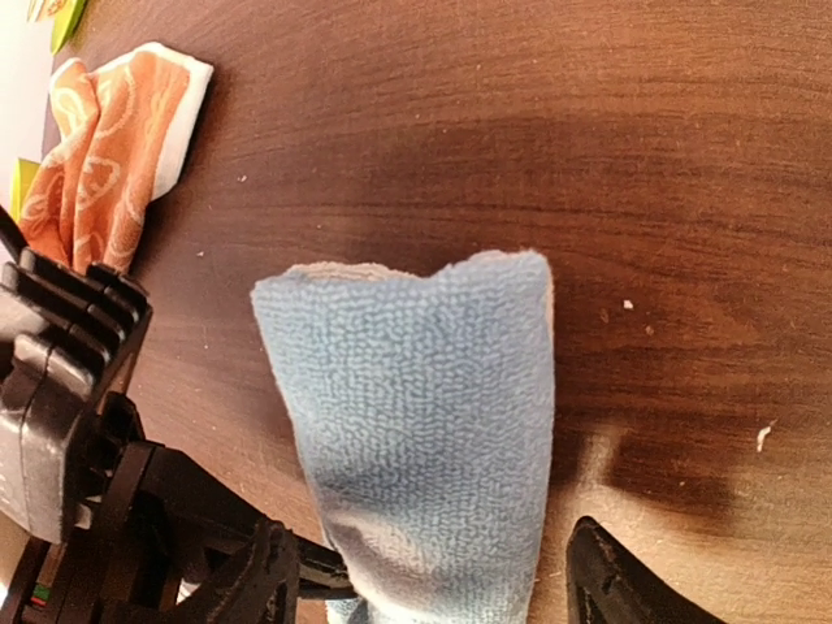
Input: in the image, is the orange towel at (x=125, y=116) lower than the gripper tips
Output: no
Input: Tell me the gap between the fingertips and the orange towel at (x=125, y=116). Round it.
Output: 28 cm
